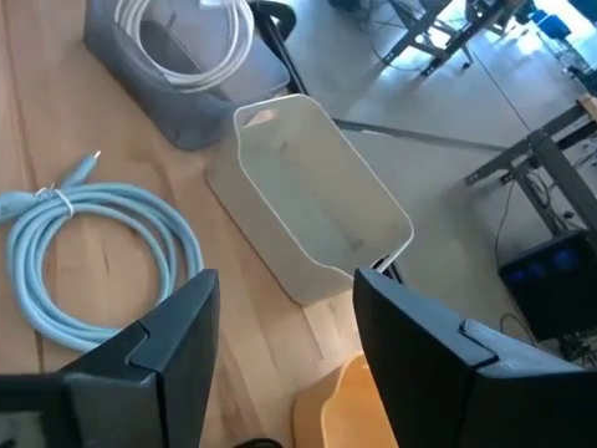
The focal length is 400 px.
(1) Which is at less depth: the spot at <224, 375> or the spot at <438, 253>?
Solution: the spot at <224, 375>
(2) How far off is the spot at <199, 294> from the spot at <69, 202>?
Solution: 25.2 cm
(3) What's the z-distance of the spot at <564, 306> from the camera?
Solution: 233.2 cm
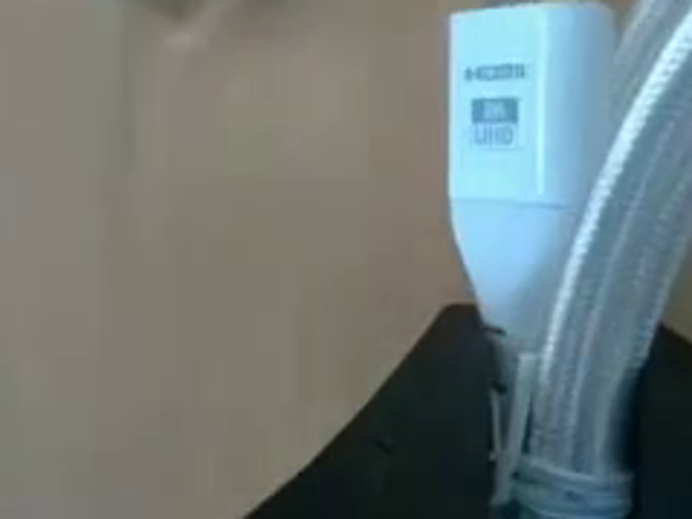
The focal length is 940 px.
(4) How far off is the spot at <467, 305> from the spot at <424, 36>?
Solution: 3.3 cm
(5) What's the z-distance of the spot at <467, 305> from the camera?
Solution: 10.8 cm
